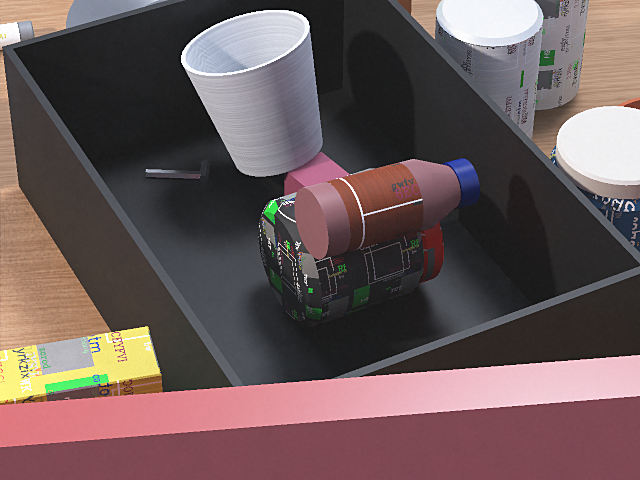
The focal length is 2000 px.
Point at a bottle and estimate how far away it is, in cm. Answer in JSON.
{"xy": [381, 204], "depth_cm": 120.7}
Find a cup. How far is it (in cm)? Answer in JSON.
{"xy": [263, 96], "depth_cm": 132.0}
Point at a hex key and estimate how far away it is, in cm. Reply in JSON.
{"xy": [180, 173], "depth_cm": 140.3}
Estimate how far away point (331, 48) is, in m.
1.459
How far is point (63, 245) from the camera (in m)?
1.340
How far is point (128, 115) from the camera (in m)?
1.406
